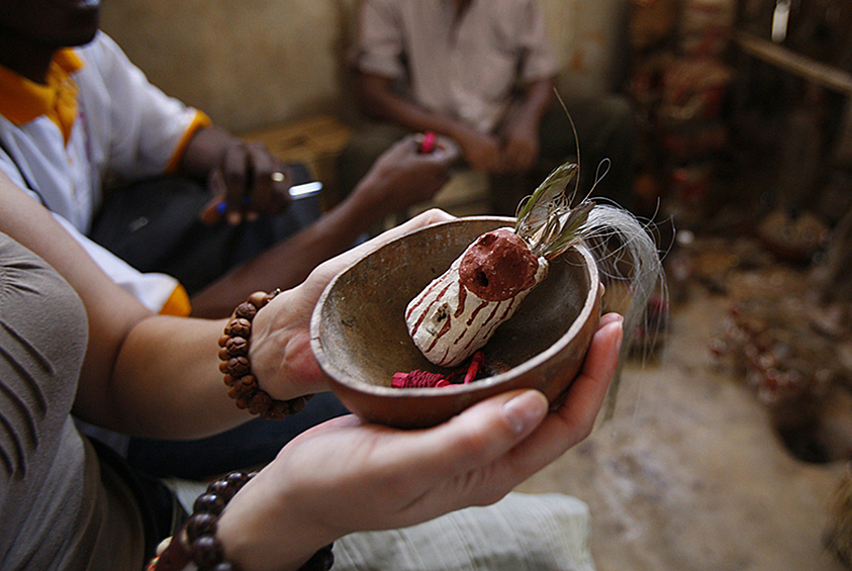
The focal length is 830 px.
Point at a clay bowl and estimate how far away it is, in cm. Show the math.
Pixel: (389, 348)
Opposite edges: (312, 340), (599, 313)
Apparent size = sqrt((599 - 312)^2 + (340 - 313)^2) = 288 px
True size ≈ 16.5 cm
Distance from the camera = focal length * true size / apparent size = 830 * 16.5 / 288 = 47.6 cm
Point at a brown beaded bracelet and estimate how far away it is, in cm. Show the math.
Pixel: (244, 367)
Opposite edges: (237, 306), (265, 417)
Apparent size = sqrt((265 - 237)^2 + (417 - 306)^2) = 114 px
True size ≈ 6.9 cm
Distance from the camera = focal length * true size / apparent size = 830 * 6.9 / 114 = 50.2 cm
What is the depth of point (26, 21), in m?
0.630
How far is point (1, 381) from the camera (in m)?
0.420
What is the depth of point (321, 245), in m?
0.740
